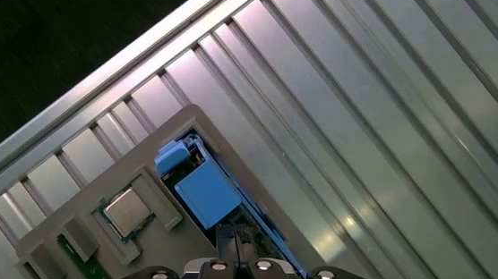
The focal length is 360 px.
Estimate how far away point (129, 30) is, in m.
1.14
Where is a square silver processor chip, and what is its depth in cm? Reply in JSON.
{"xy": [126, 212], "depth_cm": 30.3}
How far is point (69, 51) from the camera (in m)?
1.13
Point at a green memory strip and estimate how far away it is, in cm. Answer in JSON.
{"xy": [95, 274], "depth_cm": 29.2}
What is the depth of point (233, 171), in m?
0.32
